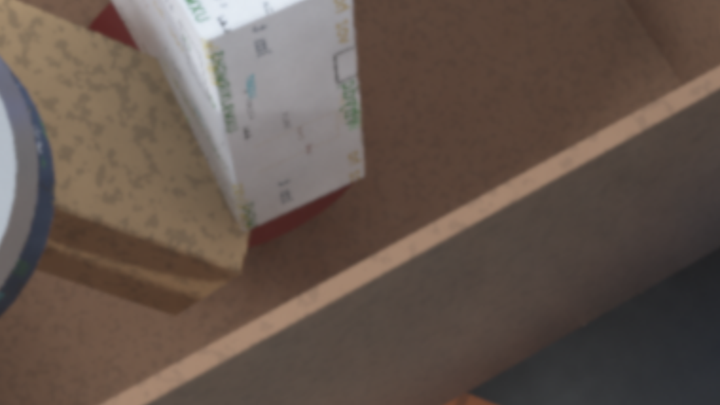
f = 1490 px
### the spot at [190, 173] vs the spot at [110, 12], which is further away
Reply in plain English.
For the spot at [190, 173] versus the spot at [110, 12], the deeper object is the spot at [110, 12].

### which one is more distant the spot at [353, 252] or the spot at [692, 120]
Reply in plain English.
Of the pair the spot at [353, 252] and the spot at [692, 120], the one farther out is the spot at [353, 252].

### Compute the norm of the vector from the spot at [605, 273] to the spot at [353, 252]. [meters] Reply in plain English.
The spot at [605, 273] and the spot at [353, 252] are 0.109 m apart.

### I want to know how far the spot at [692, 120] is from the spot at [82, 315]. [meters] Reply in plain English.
The spot at [692, 120] and the spot at [82, 315] sit about 0.259 m from each other.

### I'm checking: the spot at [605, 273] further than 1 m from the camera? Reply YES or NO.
NO

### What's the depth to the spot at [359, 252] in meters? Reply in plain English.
Measured from the camera, the spot at [359, 252] is 0.511 m away.

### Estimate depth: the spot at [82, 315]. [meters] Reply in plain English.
The spot at [82, 315] is at a depth of 0.504 m.

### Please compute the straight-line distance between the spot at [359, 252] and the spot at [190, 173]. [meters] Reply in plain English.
The real-world distance between the spot at [359, 252] and the spot at [190, 173] is approximately 0.122 m.

